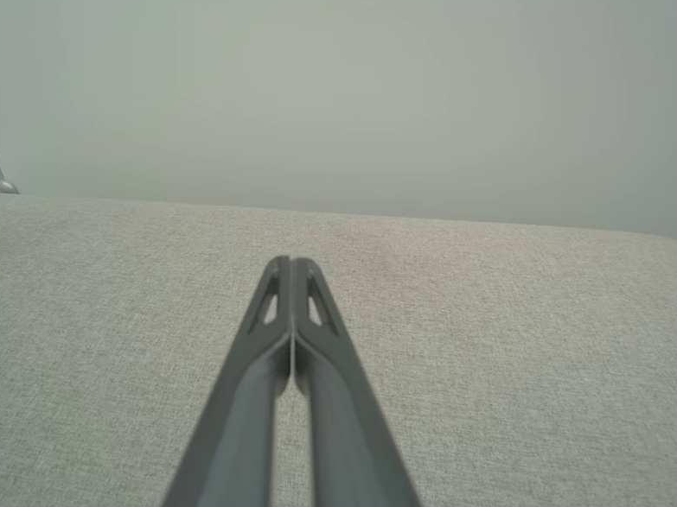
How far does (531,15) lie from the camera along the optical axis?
463 millimetres

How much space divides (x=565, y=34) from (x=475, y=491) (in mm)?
464

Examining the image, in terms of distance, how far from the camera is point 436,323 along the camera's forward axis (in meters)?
0.305

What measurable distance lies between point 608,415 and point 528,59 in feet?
1.267

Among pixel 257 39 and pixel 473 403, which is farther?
pixel 257 39

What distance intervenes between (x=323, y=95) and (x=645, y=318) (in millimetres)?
397

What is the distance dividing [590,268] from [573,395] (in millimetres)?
147

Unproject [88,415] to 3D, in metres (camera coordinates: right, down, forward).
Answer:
(-0.137, 0.090, 0.220)

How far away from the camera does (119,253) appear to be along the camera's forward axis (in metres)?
0.339

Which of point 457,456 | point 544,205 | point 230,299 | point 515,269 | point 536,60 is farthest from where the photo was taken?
point 544,205

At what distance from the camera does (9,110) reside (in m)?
0.603

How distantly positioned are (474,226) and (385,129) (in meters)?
0.200

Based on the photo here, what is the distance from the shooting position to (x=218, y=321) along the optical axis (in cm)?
28.2

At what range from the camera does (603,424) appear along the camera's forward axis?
0.834ft

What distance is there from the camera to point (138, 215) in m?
0.395

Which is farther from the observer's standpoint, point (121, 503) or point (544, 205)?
point (544, 205)

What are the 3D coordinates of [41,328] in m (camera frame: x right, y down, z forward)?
(-0.202, 0.052, 0.265)

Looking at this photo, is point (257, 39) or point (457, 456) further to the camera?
point (257, 39)

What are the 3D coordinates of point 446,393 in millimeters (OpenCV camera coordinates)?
(60, 80, 259)

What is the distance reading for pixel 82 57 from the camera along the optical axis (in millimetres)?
540

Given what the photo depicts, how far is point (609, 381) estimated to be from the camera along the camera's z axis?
10.99 inches

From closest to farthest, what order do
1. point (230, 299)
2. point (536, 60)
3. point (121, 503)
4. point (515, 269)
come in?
point (121, 503), point (230, 299), point (515, 269), point (536, 60)

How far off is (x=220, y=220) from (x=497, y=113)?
355 mm
